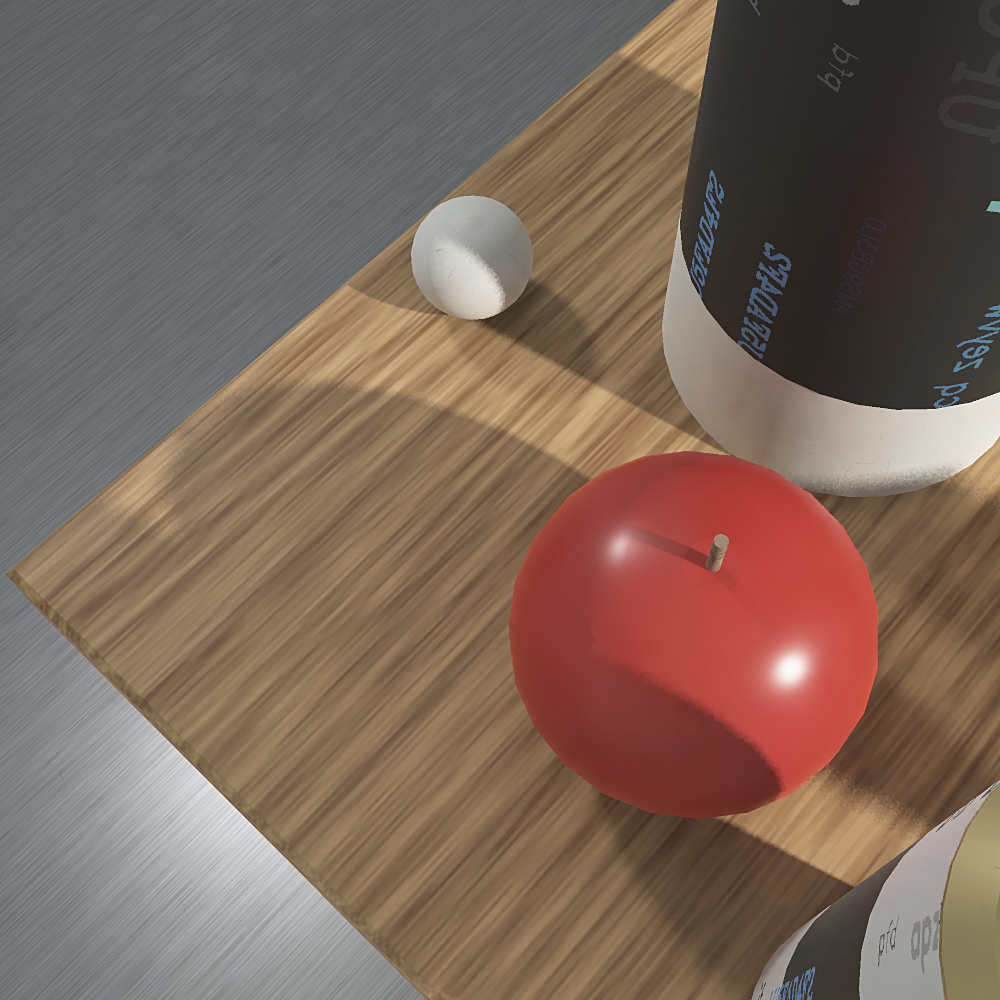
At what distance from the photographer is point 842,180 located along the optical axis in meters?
0.213

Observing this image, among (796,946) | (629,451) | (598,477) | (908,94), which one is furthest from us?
(629,451)

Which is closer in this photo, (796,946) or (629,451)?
(796,946)

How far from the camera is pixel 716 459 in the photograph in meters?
0.241

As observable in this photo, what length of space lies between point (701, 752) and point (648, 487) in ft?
0.156

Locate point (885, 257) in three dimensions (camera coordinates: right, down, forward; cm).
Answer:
(6.6, -4.2, 22.2)

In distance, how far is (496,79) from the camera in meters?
1.594

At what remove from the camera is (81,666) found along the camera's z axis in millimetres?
1266

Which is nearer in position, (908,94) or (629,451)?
(908,94)

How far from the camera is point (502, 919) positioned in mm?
258

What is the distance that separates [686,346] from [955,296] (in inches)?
3.03

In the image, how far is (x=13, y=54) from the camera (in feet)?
5.321

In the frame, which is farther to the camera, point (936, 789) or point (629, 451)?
point (629, 451)

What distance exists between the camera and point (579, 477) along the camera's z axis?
0.301m

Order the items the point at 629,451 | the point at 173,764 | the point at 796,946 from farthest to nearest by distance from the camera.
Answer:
the point at 173,764 → the point at 629,451 → the point at 796,946

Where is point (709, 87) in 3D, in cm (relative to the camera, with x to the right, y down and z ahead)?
(3.9, -7.6, 24.0)

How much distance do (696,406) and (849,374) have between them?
0.177 feet

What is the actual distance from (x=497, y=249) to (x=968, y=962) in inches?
8.03

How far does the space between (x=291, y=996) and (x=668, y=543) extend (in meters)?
1.023

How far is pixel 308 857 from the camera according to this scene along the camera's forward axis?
0.866 feet

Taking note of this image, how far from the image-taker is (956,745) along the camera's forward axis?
0.272 meters

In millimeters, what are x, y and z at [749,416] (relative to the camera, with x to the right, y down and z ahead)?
(55, -18, 286)
